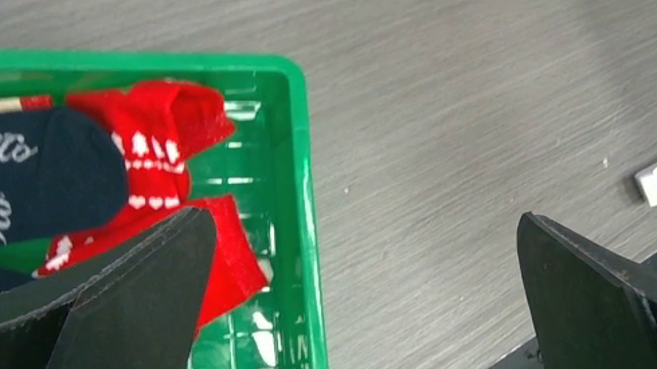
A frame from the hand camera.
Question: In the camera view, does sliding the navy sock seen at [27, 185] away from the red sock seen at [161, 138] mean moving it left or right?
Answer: left

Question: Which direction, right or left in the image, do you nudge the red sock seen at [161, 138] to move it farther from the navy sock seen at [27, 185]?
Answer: right

